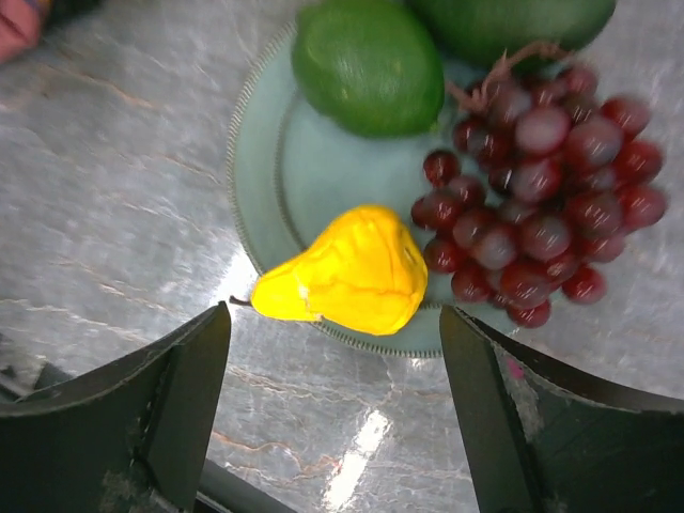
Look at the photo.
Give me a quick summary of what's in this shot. A gripper is positioned over a round plate of fruit, including a pear-shaped item and a bunch of grapes, on a marble-look surface.
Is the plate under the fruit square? No, the plate is round.
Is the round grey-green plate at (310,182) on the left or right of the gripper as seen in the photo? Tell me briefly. I'm going with left.
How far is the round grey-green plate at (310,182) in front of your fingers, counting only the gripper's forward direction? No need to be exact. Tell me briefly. Looks like 12 cm.
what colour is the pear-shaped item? Bright yellow
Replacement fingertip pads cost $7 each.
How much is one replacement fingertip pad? One replacement fingertip pad costs $7.
